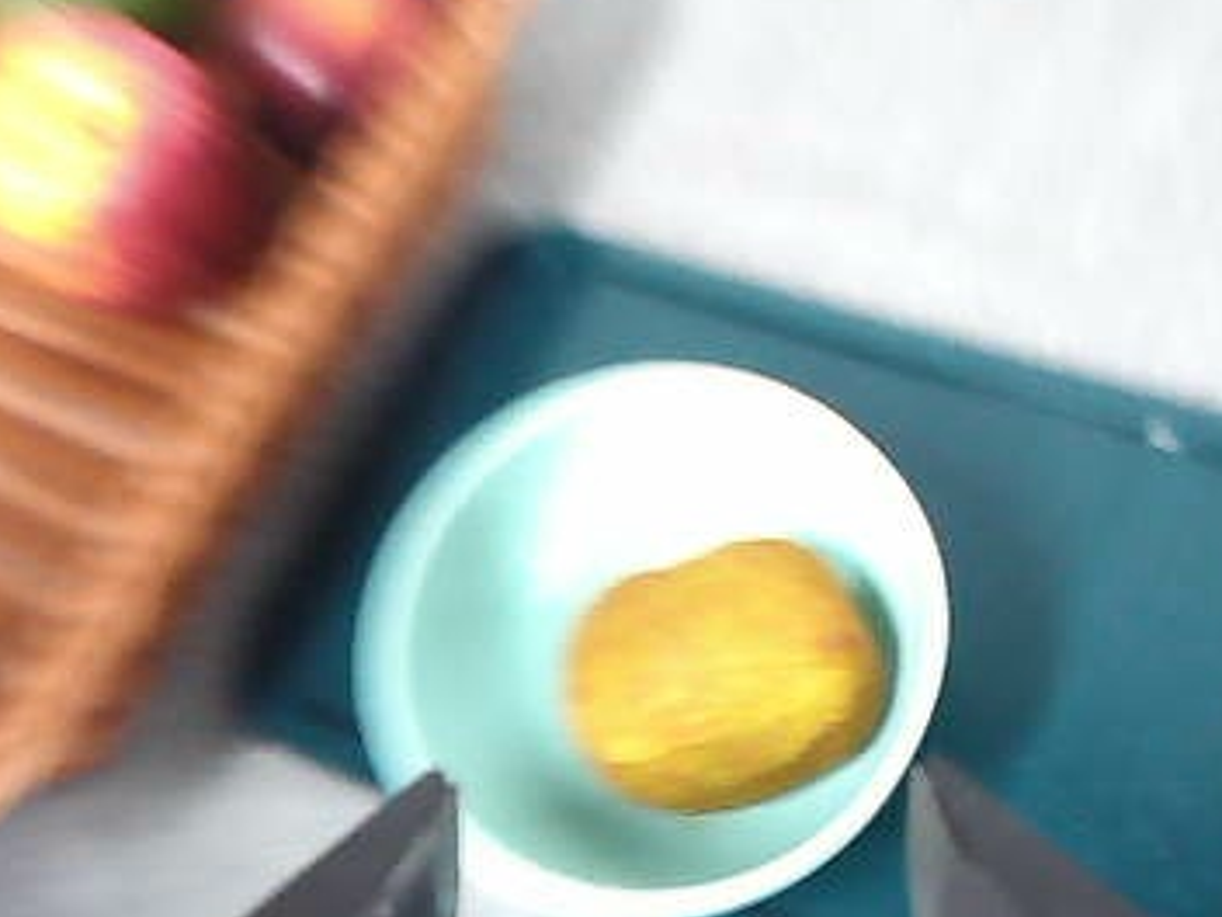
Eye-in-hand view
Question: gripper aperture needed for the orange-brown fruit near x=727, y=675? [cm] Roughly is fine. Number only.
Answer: 7

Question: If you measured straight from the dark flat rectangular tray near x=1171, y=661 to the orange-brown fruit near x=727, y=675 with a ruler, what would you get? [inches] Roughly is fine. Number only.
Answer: 4

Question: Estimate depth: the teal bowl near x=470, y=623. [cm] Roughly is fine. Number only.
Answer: 36

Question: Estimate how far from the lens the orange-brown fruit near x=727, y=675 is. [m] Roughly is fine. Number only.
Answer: 0.33

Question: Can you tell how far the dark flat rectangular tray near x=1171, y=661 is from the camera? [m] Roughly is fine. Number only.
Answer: 0.36

